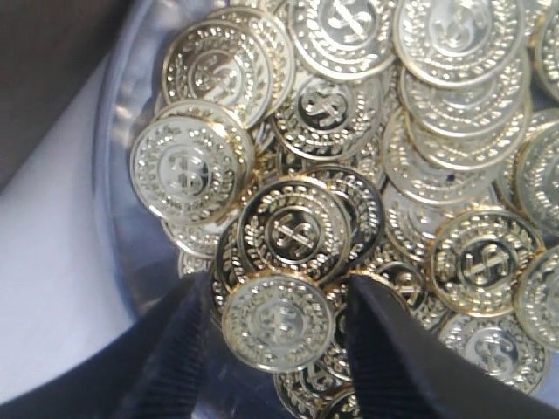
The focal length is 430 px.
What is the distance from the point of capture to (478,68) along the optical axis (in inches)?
4.75

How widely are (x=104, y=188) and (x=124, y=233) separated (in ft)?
0.048

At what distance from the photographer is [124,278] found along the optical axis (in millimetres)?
134

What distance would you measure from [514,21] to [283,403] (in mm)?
134

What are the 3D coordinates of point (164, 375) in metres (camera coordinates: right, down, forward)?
(-0.021, 0.035, 0.081)

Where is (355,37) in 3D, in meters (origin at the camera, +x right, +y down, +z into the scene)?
(0.022, -0.043, 0.123)

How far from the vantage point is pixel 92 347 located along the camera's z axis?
0.148 m

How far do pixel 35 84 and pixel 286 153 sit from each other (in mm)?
72

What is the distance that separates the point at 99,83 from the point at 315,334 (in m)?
0.105

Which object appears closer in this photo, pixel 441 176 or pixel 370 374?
pixel 370 374

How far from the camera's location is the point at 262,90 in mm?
125

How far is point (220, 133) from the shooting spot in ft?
0.403

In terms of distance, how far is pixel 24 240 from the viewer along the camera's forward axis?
5.77 inches

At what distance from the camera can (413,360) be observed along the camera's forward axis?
0.076m

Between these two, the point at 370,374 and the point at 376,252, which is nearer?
the point at 370,374

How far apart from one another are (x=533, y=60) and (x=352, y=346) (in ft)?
0.307

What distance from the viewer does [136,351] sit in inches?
3.02

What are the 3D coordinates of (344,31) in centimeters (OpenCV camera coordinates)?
(1.9, -4.5, 12.3)

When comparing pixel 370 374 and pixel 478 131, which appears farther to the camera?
pixel 478 131

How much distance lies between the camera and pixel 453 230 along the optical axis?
131mm
